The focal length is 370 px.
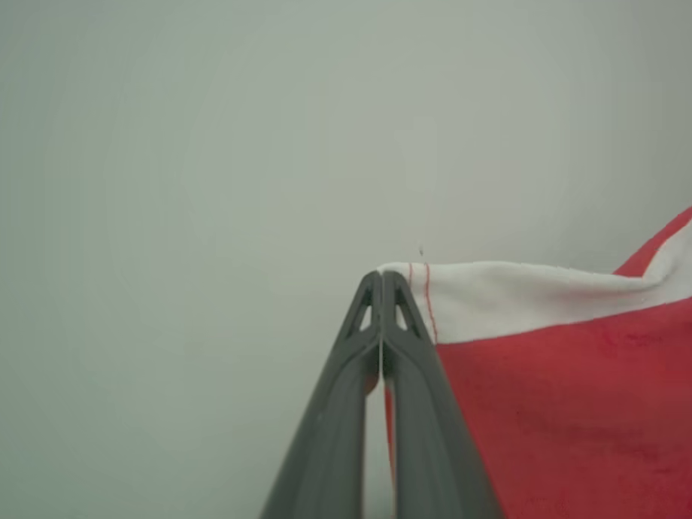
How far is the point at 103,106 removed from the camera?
0.951ft

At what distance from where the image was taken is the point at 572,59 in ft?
1.433

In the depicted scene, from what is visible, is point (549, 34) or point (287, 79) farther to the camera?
point (549, 34)

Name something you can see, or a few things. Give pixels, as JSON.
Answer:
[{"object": "white band", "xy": [535, 297]}]

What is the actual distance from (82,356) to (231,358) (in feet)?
0.406

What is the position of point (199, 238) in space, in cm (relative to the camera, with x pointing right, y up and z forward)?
(-12.8, 1.9, 32.8)

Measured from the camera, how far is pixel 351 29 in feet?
1.126

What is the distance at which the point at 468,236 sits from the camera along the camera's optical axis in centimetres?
39.1

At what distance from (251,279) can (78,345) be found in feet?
0.509

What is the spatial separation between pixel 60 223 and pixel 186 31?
0.184 meters

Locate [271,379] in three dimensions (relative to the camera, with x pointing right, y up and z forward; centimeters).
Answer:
(-7.5, -11.9, 37.4)

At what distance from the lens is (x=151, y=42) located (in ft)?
0.934

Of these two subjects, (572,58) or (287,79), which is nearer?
(287,79)

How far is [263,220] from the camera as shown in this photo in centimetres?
33.6

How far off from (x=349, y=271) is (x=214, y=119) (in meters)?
0.179

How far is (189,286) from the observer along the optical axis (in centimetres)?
33.6

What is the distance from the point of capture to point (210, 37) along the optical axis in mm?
294
